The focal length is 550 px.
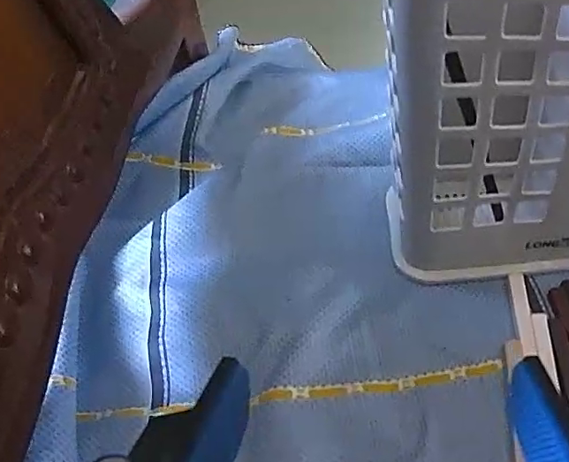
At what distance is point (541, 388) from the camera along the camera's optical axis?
0.096 meters

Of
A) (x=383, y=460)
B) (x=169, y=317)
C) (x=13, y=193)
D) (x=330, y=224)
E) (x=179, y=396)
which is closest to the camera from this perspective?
(x=13, y=193)

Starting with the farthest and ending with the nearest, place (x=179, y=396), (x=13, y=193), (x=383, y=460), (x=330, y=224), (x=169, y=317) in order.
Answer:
(x=330, y=224) → (x=169, y=317) → (x=179, y=396) → (x=383, y=460) → (x=13, y=193)

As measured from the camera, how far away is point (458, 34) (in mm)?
142

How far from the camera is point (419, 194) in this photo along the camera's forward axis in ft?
0.637

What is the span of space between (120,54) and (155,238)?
3.48 inches

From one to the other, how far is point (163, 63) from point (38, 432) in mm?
180

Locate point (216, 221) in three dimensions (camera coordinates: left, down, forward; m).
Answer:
(0.032, -0.005, 0.257)

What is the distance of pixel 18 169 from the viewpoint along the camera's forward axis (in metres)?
0.155

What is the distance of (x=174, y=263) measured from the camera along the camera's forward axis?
0.802 ft

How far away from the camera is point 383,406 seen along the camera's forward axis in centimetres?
19.1

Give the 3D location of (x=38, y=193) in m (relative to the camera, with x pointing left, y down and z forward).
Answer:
(0.080, -0.012, 0.163)

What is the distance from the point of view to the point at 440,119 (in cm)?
16.7

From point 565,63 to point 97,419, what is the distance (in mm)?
209

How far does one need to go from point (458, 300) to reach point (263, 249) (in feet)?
0.289

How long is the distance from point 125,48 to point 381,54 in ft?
3.322

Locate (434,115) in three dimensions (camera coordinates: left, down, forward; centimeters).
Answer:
(-4.7, -3.7, 16.6)

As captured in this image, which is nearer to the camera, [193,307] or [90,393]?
[90,393]

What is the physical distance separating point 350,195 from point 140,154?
11.5 centimetres

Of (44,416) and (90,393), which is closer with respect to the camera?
(44,416)

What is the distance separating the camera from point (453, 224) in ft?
0.679

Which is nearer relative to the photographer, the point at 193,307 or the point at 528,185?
the point at 528,185

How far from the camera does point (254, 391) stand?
0.655 ft
